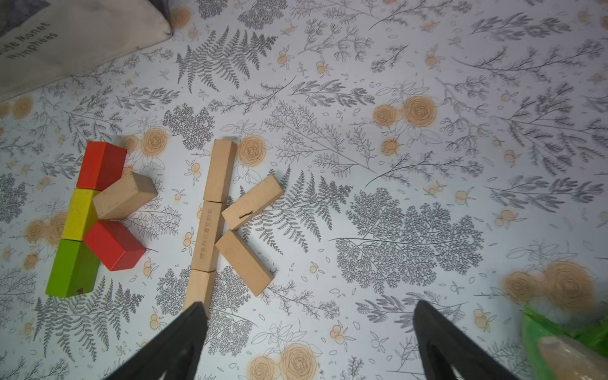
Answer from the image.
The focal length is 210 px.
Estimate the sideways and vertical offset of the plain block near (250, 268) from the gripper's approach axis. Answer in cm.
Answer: 6.6 cm to the left, then 9.4 cm down
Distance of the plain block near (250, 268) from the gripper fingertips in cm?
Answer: approx. 16.4 cm
